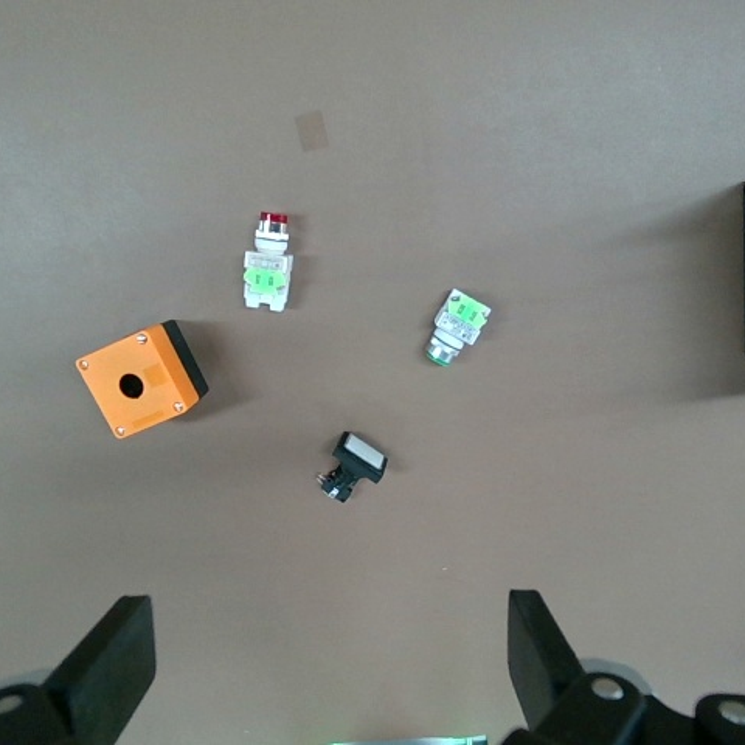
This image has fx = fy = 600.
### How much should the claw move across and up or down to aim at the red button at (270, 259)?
7.7 centimetres left and 13.3 centimetres up, roughly.

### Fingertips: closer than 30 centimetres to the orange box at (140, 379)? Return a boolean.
false

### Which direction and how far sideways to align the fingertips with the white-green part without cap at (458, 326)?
Approximately 8.4 centimetres right.

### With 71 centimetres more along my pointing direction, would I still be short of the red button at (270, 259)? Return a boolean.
false

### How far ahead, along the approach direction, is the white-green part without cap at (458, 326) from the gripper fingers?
Looks like 36.3 centimetres.

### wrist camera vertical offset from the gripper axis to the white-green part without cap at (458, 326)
The white-green part without cap at (458, 326) is 7.6 centimetres up.

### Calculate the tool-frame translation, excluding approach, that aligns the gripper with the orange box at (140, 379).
The alignment correction needed for the orange box at (140, 379) in the end effector's frame is 18.9 centimetres left and 3.1 centimetres up.

